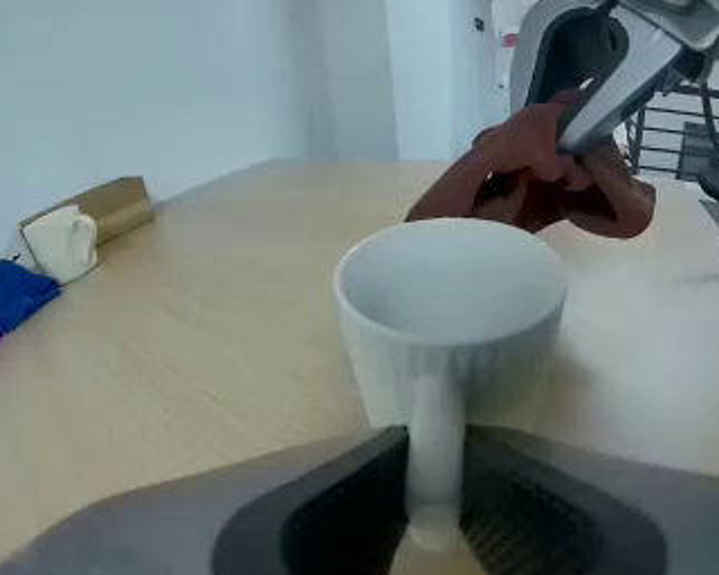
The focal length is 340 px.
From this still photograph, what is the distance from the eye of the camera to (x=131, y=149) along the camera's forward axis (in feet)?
2.197

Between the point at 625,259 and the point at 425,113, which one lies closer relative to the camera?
the point at 625,259

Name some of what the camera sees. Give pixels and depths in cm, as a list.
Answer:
- tan box [111, 207]: 57.0 cm
- mug [450, 308]: 14.6 cm

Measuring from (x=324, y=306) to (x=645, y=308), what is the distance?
25.8 centimetres

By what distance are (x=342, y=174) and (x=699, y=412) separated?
660 millimetres

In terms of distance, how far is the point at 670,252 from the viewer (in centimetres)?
25.6

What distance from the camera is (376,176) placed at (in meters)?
0.620

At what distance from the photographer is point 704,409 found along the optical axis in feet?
0.418

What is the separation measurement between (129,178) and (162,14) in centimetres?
41.1

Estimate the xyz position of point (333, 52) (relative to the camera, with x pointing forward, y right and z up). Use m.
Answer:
(1.024, -0.114, 0.807)

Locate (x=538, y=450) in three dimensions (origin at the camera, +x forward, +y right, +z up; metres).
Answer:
(0.079, 0.046, -0.045)

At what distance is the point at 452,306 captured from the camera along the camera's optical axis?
145 mm

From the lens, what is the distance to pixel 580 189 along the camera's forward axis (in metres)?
0.172

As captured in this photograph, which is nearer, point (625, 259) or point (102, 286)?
point (625, 259)

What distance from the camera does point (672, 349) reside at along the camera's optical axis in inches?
6.60

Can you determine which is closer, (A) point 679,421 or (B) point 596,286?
(A) point 679,421

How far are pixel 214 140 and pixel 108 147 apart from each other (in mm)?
270

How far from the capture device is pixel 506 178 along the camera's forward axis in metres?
0.179
